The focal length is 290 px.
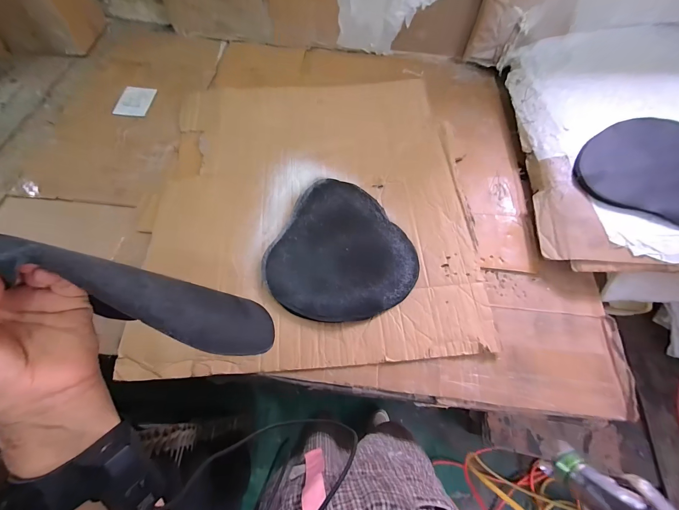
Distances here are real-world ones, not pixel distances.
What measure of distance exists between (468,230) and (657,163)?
0.490m

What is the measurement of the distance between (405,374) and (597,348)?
41.8 centimetres

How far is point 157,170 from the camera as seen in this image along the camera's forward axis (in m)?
0.800

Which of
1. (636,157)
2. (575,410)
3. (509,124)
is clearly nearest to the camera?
(575,410)

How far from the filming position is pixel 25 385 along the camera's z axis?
0.191m

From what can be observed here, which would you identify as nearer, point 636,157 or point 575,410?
point 575,410

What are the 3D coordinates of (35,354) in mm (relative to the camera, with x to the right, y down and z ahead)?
(-212, 69, 202)

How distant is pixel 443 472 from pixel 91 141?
5.473 feet

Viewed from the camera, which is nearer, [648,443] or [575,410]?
[575,410]

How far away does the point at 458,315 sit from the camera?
0.644 m

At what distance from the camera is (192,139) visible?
2.830 feet

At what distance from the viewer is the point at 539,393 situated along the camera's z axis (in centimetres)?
59.6

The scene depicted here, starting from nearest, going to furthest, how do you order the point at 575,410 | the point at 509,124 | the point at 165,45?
1. the point at 575,410
2. the point at 509,124
3. the point at 165,45

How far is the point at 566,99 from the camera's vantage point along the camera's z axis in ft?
2.890

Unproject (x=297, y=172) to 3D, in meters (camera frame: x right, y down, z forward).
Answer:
(-0.117, -0.231, 0.817)

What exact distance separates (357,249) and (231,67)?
0.868 metres

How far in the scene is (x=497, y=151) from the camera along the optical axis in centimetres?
87.5

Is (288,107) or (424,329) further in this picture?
(288,107)

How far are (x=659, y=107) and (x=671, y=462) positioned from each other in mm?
1204

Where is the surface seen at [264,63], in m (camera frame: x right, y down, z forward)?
(-0.279, -0.710, 1.078)

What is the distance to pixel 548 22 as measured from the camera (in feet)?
3.117

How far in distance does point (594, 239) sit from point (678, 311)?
3.045 feet

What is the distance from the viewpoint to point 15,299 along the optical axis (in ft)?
0.705
